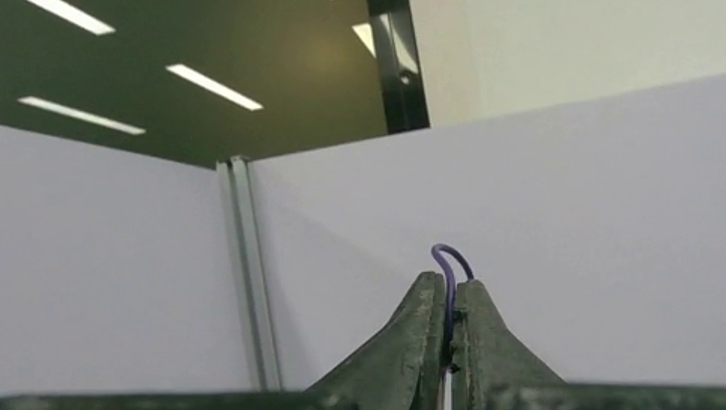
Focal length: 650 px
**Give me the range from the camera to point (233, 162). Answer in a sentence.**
I'd estimate 74.1 cm.

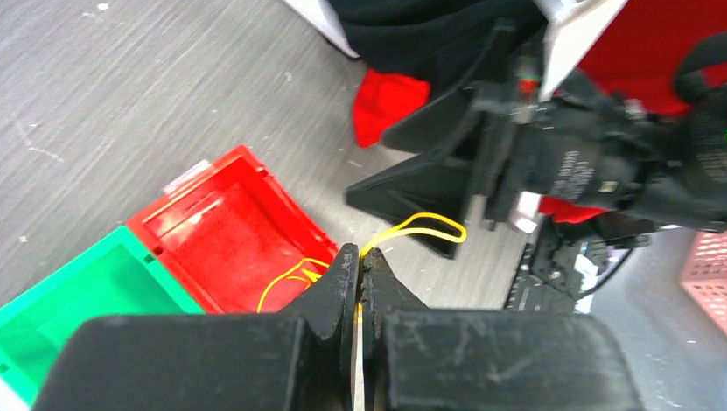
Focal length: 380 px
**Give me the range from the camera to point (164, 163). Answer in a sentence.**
I'd estimate 39.9 cm.

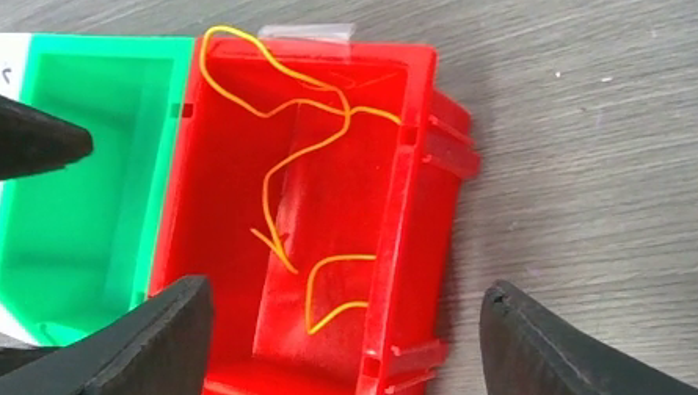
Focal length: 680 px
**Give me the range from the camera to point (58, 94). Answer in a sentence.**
I'd estimate 38.2 cm.

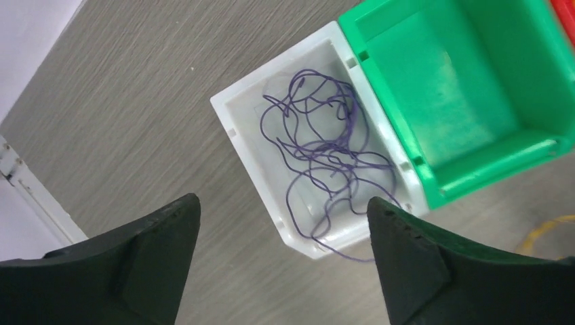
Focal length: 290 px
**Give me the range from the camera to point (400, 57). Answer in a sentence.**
I'd estimate 28.2 cm.

